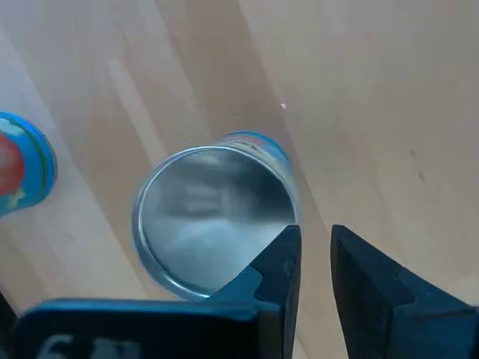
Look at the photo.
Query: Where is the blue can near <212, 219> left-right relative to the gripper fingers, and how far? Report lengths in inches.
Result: 1.6 in left
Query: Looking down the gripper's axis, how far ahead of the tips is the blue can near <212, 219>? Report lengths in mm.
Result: 25 mm
